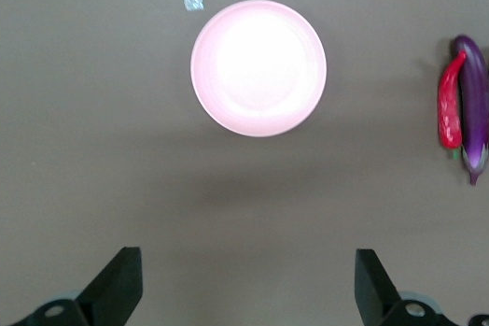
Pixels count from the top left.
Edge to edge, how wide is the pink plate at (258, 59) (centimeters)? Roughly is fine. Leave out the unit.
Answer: 20
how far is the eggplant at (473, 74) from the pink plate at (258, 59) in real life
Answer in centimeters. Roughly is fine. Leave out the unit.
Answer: 33
